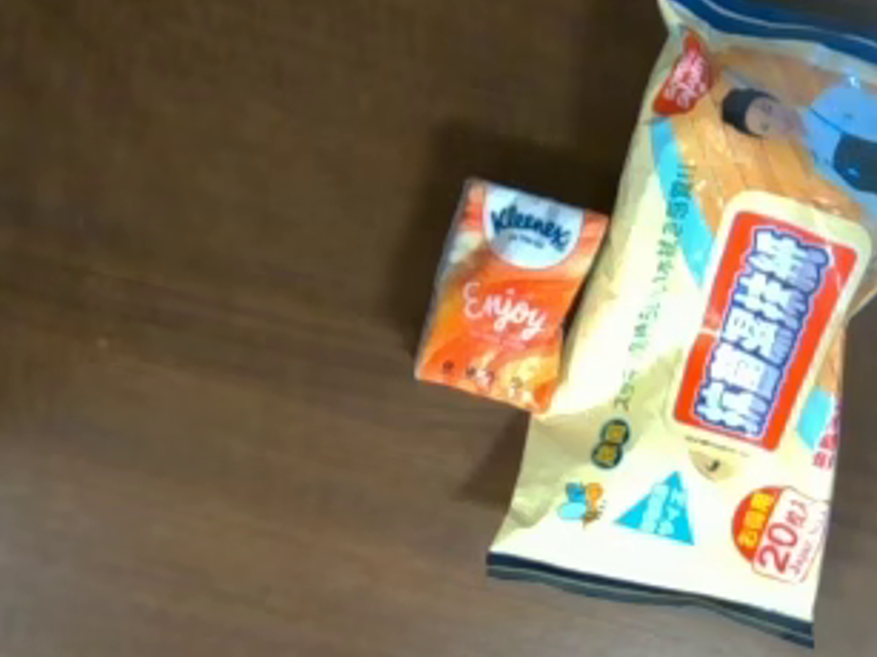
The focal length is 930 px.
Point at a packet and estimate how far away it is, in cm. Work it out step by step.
Position in the image: (821, 144)
Opposite edges: (681, 600), (852, 34)
Size in pixels = sqrt((852 - 681)^2 + (600 - 34)^2) = 591 px
Real size: about 20.9 cm
Distance from the camera = focal length * real size / size in pixels = 930 * 20.9 / 591 = 32.9 cm
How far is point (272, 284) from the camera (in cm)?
35.1
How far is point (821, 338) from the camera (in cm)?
33.0
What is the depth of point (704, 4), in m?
0.310
